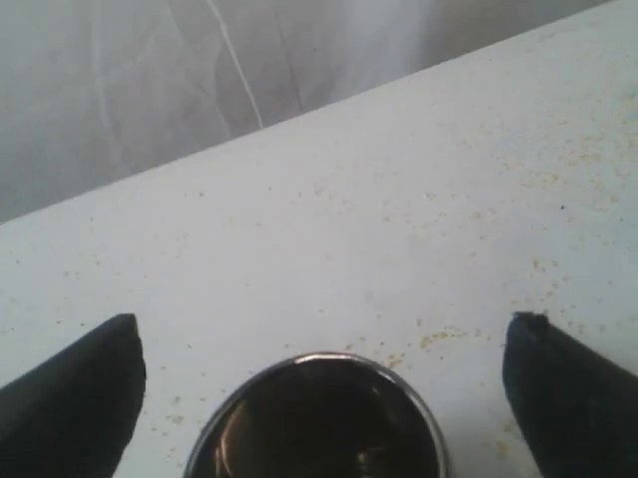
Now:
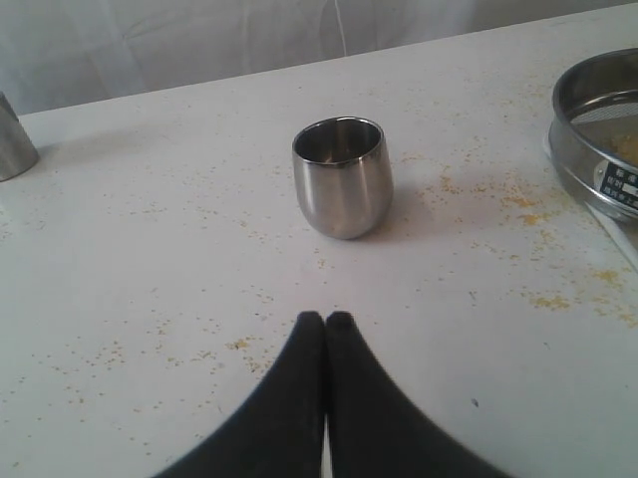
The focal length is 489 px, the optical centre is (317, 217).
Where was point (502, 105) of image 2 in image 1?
[543, 184]
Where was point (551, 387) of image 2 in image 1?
out of view
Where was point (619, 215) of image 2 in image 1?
out of view
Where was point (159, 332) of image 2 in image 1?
out of view
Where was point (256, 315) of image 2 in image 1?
out of view
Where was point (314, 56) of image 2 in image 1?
[216, 131]
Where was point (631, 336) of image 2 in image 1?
out of view
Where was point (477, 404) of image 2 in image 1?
out of view
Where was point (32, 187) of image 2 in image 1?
out of view
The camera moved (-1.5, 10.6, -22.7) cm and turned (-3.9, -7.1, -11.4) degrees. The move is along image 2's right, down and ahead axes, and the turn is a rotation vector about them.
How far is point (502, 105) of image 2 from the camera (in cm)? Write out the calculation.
In image 1: (543, 184)
Lens distortion: small
Without the rotation = (543, 184) rotated by (3.9, 7.1, 11.4) degrees = (628, 202)
Shift in x = 628 - 502 = 126 px
Pixels from centre = 628 - 317 = 311 px
Depth = (focal length · move right - pixels from centre · move ahead) / shift = (489 · (-1.5) - 311 · (-22.7)) / 126 = (-733.5 - (-7059.7)) / 126 = 6326.2 / 126 = 50.2 cm
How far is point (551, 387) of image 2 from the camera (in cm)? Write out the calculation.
In image 1: out of view, so can't triangulate
Depth by eye ≈ 25.6 cm
